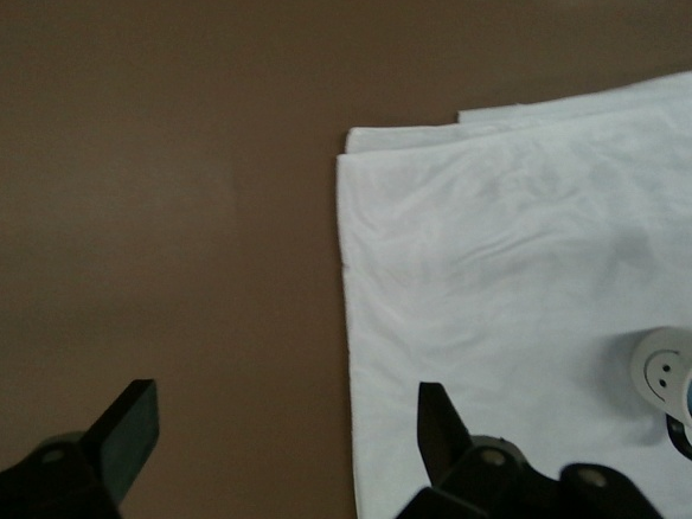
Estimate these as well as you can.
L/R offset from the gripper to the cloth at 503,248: Right: 20.6 centimeters
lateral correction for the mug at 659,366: Right
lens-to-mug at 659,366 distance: 44.3 centimeters
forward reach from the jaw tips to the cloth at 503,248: 32.2 centimeters
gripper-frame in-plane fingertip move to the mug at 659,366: Right: 34.4 centimeters, down: 8.6 centimeters
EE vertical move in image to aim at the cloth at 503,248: Up
